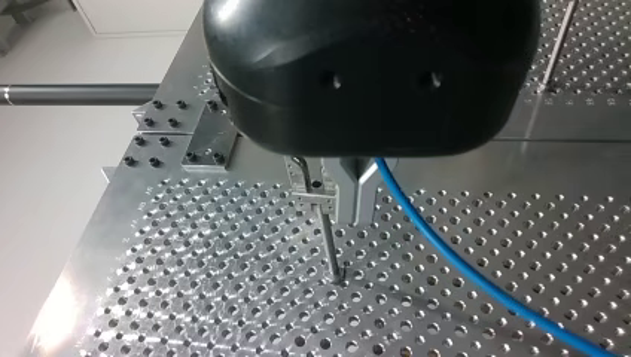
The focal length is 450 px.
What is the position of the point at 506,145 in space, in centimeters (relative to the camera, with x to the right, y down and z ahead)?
(18.2, -4.7, 44.5)

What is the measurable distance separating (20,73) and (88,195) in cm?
85.7

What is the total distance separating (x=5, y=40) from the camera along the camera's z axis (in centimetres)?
202.7

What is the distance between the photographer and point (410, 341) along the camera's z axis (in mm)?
341

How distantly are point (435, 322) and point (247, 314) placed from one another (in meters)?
0.15

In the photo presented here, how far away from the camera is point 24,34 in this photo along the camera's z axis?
2073 mm

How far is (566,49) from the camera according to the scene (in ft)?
1.70

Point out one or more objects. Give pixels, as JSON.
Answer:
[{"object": "blue cable", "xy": [453, 261]}, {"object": "metal clip", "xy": [313, 188]}]

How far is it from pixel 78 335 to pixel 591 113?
520 mm

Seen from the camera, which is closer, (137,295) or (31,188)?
(137,295)

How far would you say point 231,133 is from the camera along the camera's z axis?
0.50m

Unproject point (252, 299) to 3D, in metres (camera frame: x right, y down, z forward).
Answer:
(-0.057, 0.090, 0.379)

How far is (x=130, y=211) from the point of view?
453 millimetres

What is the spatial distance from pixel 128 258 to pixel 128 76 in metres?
1.56

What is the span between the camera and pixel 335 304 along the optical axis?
367 mm

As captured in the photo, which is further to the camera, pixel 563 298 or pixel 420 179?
pixel 420 179

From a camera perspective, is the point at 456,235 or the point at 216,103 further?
the point at 216,103

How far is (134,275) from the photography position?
407 mm
